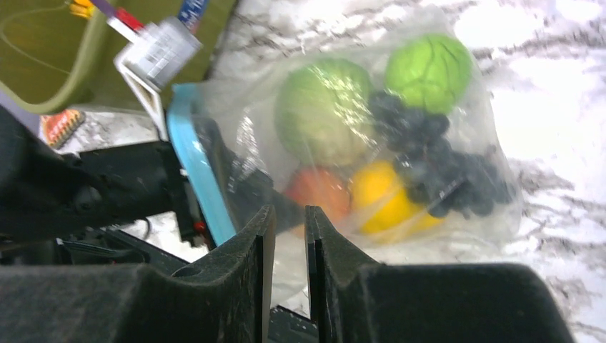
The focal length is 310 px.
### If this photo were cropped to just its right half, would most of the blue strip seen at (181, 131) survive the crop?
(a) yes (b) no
(b)

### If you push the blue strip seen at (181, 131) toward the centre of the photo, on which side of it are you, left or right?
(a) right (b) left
(b)

